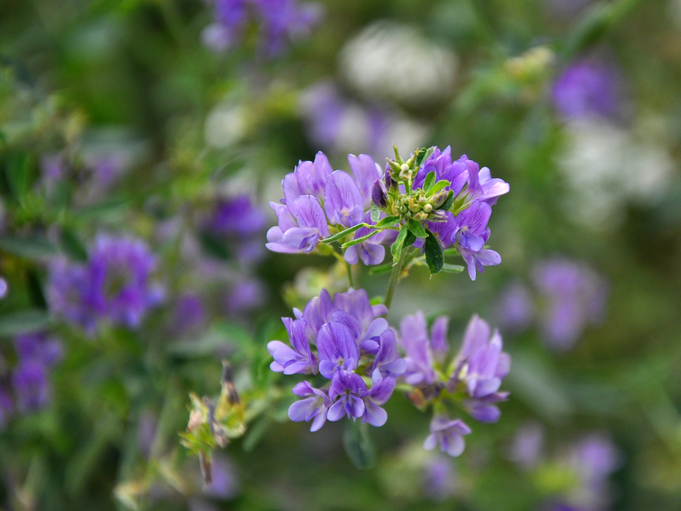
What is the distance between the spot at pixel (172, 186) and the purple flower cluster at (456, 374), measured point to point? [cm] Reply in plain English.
Just about 9.4 centimeters.

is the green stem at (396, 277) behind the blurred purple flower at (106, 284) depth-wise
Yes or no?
No

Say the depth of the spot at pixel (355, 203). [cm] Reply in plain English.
I'd estimate 18.4 centimeters.

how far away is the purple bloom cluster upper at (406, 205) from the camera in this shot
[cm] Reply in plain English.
Maybe 17.6 centimeters.

